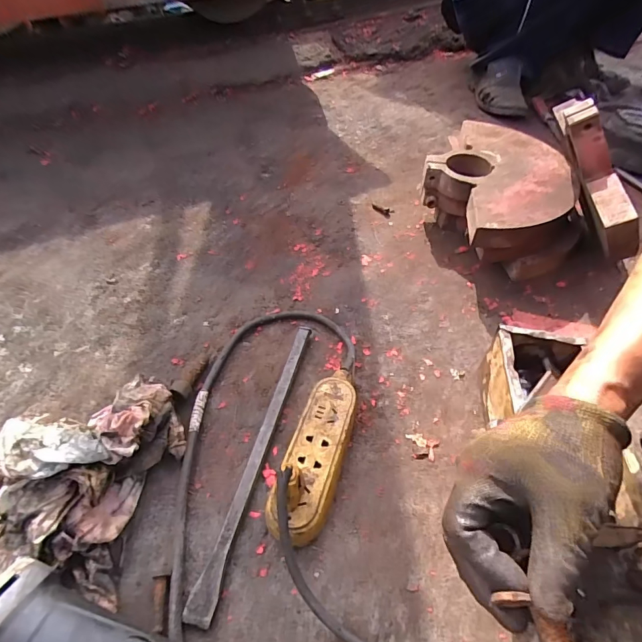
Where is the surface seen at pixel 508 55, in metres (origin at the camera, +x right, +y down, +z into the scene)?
(0.455, -0.644, 0.981)

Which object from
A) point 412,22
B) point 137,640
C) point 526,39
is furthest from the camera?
point 412,22

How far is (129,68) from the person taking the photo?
96.1 centimetres

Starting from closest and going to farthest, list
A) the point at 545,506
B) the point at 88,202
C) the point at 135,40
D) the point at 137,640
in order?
the point at 545,506 → the point at 137,640 → the point at 88,202 → the point at 135,40

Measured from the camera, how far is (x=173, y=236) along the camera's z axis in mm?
686

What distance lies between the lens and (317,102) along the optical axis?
1034mm

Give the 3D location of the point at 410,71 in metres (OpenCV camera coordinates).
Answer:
(0.254, -0.709, 1.148)

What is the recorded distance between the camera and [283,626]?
0.340m

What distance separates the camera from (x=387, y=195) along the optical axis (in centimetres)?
78.1

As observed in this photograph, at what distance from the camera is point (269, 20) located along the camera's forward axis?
108.2 centimetres

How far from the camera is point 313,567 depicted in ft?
1.210

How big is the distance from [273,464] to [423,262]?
0.402 metres

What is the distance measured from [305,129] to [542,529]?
91.8cm

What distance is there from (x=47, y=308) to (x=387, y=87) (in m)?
0.987

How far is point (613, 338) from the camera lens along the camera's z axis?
11.49 inches

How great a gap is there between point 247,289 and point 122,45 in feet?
3.004

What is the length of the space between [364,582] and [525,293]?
1.535 ft

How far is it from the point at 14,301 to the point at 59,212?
0.213 metres

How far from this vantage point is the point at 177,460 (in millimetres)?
424

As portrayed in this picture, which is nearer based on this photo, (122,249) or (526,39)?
(122,249)

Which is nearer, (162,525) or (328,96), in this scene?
(162,525)

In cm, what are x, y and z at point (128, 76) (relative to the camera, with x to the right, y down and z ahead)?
(-44.4, -56.5, 93.1)

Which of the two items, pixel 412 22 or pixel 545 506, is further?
pixel 412 22
